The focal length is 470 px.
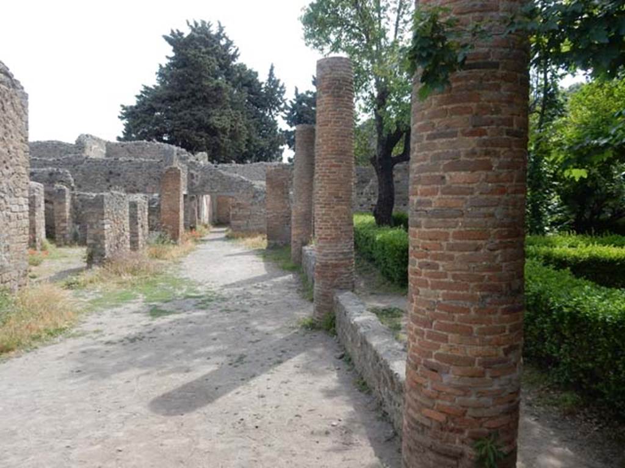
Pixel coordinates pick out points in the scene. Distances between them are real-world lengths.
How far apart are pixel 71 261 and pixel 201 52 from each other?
2877 centimetres

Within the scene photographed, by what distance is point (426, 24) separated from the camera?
2.61 metres

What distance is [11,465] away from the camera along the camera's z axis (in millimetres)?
4059

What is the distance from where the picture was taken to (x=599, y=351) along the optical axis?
4.45m

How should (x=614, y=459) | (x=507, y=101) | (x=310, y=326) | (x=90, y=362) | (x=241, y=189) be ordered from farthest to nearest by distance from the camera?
1. (x=241, y=189)
2. (x=310, y=326)
3. (x=90, y=362)
4. (x=614, y=459)
5. (x=507, y=101)

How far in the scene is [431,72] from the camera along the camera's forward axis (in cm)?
268

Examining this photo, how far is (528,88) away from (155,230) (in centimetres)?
2026

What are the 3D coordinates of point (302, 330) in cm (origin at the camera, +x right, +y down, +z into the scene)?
(-18, 172, 838)

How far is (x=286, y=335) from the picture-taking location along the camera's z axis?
8102mm

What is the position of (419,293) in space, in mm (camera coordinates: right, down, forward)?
(715, 397, 3145)

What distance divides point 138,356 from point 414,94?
5.79 metres

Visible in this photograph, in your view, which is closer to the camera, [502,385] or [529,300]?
[502,385]

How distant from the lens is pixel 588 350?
15.2ft

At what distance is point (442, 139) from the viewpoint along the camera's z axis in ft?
9.68

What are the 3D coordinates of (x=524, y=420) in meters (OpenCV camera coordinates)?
(2.07, 1.83, 4.59)

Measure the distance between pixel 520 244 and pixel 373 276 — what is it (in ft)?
31.6

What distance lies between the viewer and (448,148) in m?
2.93

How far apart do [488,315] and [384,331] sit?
3139 millimetres

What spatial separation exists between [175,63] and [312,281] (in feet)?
112

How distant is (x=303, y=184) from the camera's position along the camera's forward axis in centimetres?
1530

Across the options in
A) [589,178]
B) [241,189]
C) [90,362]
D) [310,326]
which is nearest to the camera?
[90,362]

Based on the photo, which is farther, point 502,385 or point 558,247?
point 558,247

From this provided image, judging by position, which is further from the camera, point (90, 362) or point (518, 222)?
point (90, 362)
